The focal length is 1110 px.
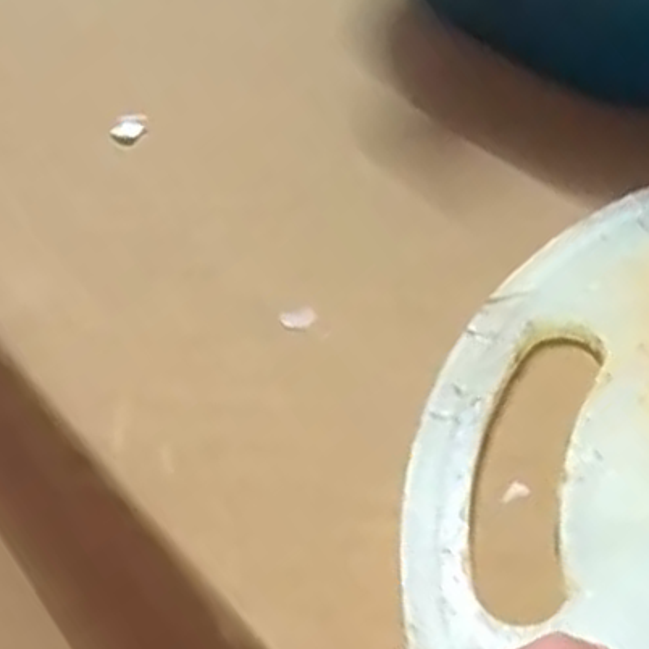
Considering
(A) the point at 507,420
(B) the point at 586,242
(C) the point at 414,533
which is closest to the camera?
(C) the point at 414,533

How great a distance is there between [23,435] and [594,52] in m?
0.27

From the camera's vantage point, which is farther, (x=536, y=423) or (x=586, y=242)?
(x=586, y=242)

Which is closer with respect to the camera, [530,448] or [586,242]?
[530,448]

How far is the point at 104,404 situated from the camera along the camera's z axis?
1.175 ft

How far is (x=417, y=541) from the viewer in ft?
1.02

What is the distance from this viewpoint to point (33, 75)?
3.007ft

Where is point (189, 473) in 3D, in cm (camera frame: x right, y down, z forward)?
(-4.1, 4.6, 34.2)

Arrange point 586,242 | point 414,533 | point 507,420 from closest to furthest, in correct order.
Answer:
point 414,533 → point 507,420 → point 586,242

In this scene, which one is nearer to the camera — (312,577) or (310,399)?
(312,577)

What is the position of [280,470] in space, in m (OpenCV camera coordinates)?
(-0.014, 0.045, 0.342)

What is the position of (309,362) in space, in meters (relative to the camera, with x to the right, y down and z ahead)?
(-0.005, 0.013, 0.373)

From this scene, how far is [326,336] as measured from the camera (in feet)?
1.25

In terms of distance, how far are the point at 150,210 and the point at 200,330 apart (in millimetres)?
69

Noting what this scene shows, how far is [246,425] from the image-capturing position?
356 mm

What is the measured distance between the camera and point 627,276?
37.6cm

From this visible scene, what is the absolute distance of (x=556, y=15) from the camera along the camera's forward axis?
44.8 centimetres

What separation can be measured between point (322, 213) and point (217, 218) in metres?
0.04

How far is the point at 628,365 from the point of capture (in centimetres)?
35.0

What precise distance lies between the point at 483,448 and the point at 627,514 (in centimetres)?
4.7

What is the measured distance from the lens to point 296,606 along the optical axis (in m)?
0.31

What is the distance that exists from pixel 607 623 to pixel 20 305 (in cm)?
22.6
